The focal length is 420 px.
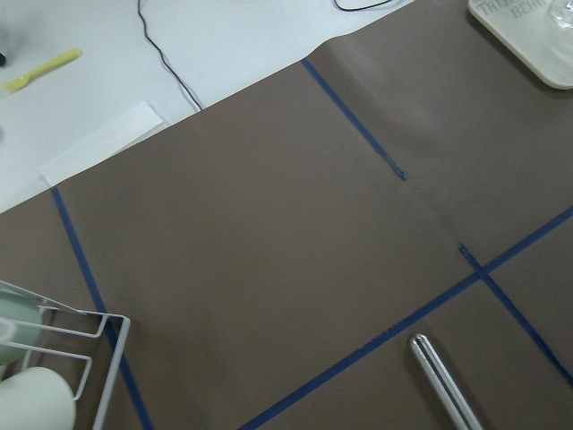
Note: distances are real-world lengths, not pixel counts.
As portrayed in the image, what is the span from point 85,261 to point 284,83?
360mm

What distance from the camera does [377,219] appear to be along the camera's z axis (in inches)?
20.31

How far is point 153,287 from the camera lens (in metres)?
0.489

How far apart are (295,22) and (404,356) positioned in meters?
0.541

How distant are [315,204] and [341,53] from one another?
0.839ft

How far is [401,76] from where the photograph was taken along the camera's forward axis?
605mm

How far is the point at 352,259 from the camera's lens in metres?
0.496

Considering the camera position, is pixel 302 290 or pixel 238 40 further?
pixel 238 40

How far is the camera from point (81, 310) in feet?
1.568

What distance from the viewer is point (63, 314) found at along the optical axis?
0.478m

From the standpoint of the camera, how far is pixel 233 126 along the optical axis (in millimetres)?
578

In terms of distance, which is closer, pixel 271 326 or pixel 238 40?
pixel 271 326

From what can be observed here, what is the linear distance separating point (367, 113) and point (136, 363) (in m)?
0.430

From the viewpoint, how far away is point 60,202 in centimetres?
53.7

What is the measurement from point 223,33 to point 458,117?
39.2 cm

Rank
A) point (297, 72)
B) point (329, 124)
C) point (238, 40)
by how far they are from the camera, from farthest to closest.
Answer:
1. point (238, 40)
2. point (297, 72)
3. point (329, 124)

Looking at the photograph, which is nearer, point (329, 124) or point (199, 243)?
point (199, 243)

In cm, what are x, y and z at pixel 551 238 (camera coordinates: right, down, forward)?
(31.7, 2.5, 49.8)

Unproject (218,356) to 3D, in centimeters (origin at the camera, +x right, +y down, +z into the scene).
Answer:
(-7.6, 15.2, 45.6)

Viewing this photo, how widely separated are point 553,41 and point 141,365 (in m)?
0.721

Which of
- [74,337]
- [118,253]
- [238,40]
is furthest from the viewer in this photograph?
[238,40]

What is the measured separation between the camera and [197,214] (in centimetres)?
52.5

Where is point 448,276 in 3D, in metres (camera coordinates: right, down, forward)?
(0.187, 0.068, 0.484)
